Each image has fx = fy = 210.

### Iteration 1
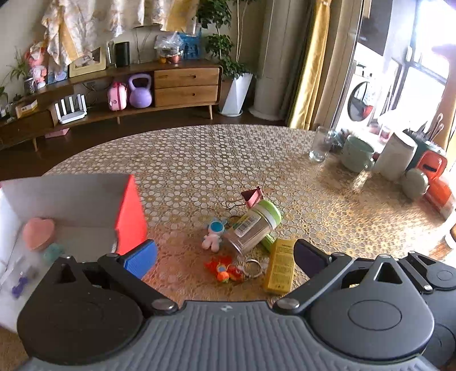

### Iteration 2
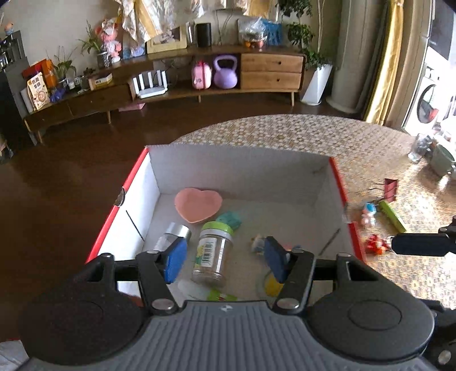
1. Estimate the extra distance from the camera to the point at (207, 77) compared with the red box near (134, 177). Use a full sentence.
Measured from the camera, the point at (207, 77) sits behind the red box near (134, 177) by 119 cm.
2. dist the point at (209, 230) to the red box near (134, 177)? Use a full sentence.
distance from the point at (209, 230) to the red box near (134, 177) is roughly 12 cm
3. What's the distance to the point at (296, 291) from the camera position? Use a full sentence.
The range from the camera to the point at (296, 291) is 7 cm.
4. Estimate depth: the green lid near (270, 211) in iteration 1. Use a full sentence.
The range from the camera to the green lid near (270, 211) in iteration 1 is 29 cm.
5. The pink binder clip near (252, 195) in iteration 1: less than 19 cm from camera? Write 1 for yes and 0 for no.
0
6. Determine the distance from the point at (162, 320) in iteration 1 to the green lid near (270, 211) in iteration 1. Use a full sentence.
As the crow flies, the point at (162, 320) in iteration 1 to the green lid near (270, 211) in iteration 1 is 25 cm.
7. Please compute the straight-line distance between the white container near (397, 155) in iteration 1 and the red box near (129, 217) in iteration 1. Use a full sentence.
The direct distance between the white container near (397, 155) in iteration 1 and the red box near (129, 217) in iteration 1 works out to 65 cm.
